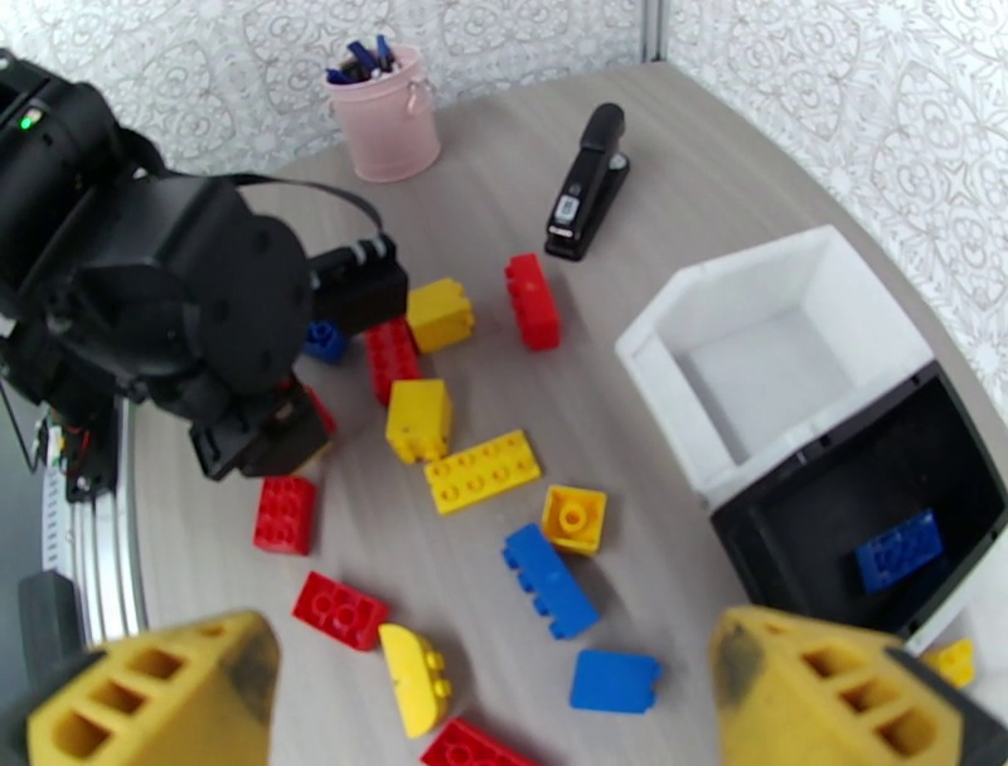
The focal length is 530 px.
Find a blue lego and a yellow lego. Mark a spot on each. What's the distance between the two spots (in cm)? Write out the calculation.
Blue lego: at (529, 554), depth ≈ 26.5 cm
Yellow lego: at (474, 474), depth ≈ 31.4 cm
Gap in the image plane ≈ 4.7 cm
Depth gap = 31.4 − 26.5 = 4.9 cm
Distance = √(gap in the image plane² + depth gap²) = √(4.7² + 4.9²) = 6.8 cm
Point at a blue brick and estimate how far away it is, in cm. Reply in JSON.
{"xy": [614, 682], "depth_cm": 22.5}
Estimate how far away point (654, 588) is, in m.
0.275
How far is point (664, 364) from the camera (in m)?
0.300
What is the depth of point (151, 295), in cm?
13.0
